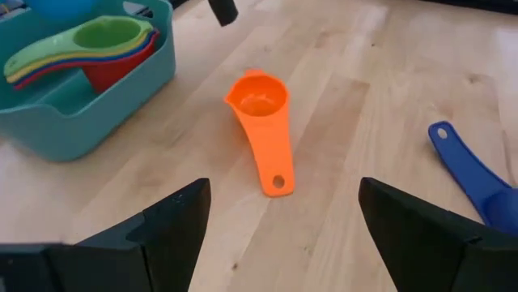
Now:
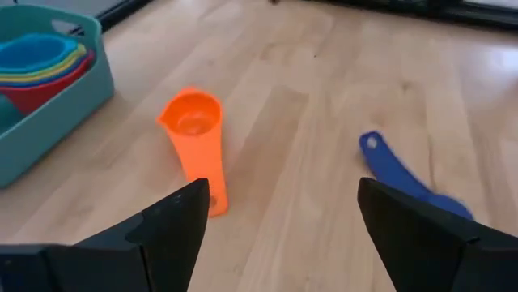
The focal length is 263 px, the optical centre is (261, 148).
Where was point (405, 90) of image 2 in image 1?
[472, 83]
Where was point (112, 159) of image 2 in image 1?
[177, 136]
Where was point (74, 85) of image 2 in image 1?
[146, 62]
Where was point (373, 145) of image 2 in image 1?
[444, 135]
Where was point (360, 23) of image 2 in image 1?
[417, 13]
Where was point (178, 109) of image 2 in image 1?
[242, 91]
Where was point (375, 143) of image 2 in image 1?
[446, 134]
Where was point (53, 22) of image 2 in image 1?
[125, 3]
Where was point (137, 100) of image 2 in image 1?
[196, 82]
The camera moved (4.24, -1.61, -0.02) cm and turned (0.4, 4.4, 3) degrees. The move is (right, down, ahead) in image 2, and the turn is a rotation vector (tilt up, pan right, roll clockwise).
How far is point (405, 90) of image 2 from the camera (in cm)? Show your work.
In image 1: (472, 83)
Lens distortion: small
Without the rotation = (472, 83) rotated by (-0.4, -4.4, -3) degrees = (437, 79)
Shift in x = 437 - 405 = 32 px
Pixels from centre = 437 - 261 = 176 px
Depth = (focal length · move right - pixels from centre · move ahead) / shift = (263 · 4.24 - 176 · (-0.02)) / 32 = (1115.12 - (-3.52)) / 32 = 1118.64 / 32 = 35.0 cm
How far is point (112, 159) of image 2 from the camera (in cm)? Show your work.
In image 1: (177, 136)
Lens distortion: small
Without the rotation = (177, 136) rotated by (-0.4, -4.4, -3) degrees = (154, 143)
Shift in x = 154 - 112 = 42 px
Pixels from centre = 154 - 261 = -107 px
Depth = (focal length · move right - pixels from centre · move ahead) / shift = (263 · 4.24 - (-107) · (-0.02)) / 42 = (1115.12 - 2.14) / 42 = 1112.98 / 42 = 26.5 cm
